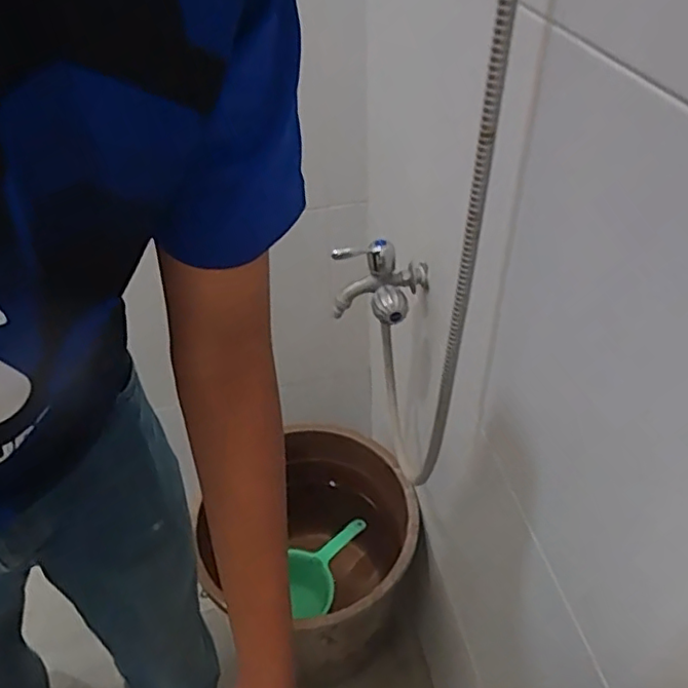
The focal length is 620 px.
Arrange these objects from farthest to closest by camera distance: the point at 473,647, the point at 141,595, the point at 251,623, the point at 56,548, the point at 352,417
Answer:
the point at 352,417 → the point at 473,647 → the point at 141,595 → the point at 56,548 → the point at 251,623

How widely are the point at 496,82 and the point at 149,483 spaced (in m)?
0.446

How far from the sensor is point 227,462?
427 millimetres

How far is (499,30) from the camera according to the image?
397 mm

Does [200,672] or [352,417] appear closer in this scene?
[200,672]

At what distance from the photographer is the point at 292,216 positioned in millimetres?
393

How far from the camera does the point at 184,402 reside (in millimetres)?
437

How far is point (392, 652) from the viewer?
1215mm

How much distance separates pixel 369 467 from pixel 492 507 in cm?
46.7

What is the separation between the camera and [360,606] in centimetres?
90.8

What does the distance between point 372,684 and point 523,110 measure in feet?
3.606

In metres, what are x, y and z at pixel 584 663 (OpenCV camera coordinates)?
(0.195, 0.260, 0.502)

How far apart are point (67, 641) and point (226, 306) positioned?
982mm

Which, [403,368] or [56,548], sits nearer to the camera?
[56,548]

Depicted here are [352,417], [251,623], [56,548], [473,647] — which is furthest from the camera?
[352,417]

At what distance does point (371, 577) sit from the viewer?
1.259 m

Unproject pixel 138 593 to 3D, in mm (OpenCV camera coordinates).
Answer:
(-208, 252, 626)

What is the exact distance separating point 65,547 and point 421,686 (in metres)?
0.873

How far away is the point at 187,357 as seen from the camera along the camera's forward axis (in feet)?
1.358

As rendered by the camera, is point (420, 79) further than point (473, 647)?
No

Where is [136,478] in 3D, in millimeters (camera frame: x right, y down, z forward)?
(-188, 121, 561)

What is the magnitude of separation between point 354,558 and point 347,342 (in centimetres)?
45.1

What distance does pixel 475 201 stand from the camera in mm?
476
